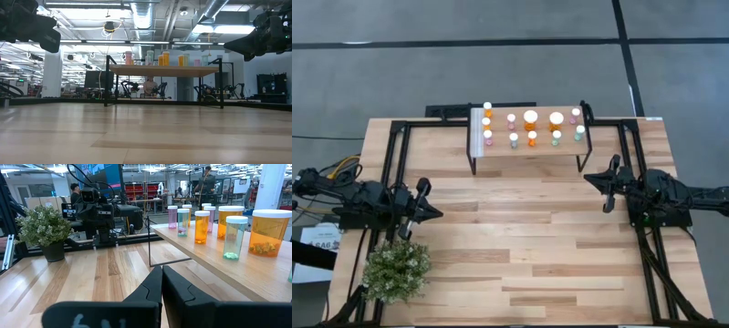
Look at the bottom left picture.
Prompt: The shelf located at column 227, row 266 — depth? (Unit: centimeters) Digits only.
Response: 20.5

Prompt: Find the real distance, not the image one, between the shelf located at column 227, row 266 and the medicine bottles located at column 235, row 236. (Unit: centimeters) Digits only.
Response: 4.7

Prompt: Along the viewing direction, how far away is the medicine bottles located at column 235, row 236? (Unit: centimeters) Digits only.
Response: 21.5

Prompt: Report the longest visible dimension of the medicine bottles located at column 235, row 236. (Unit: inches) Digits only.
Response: 2.6

